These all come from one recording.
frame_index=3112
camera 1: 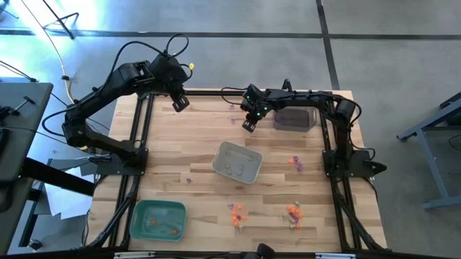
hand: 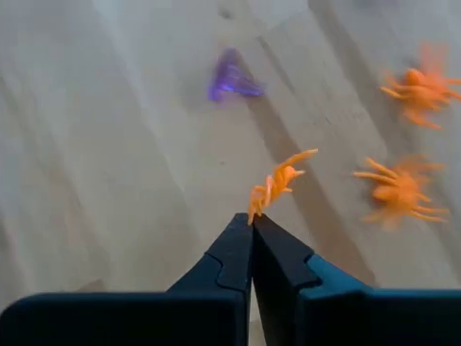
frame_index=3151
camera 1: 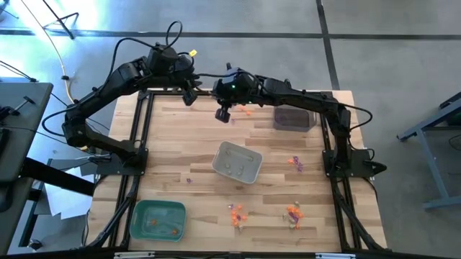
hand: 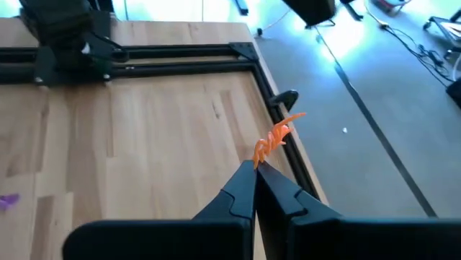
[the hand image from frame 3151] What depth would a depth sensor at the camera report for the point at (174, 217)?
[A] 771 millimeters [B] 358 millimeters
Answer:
[B] 358 millimeters
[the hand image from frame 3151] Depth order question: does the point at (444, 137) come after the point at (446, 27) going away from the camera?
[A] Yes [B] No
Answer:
[B] No
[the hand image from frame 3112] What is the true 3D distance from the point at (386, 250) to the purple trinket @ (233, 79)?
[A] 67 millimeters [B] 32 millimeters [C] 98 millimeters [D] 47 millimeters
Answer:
[C] 98 millimeters
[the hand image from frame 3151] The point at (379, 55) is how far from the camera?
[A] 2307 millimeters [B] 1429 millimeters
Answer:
[A] 2307 millimeters
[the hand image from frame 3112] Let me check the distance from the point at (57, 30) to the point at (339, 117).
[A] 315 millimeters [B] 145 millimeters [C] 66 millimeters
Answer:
[B] 145 millimeters
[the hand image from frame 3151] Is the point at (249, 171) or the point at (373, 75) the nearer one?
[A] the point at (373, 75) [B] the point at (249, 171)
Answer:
[B] the point at (249, 171)
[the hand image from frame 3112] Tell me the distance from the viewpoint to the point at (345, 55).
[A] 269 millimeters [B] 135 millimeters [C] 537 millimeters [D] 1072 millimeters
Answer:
[B] 135 millimeters
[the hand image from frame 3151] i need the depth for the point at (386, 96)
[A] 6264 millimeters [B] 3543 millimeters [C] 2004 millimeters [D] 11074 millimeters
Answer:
[C] 2004 millimeters
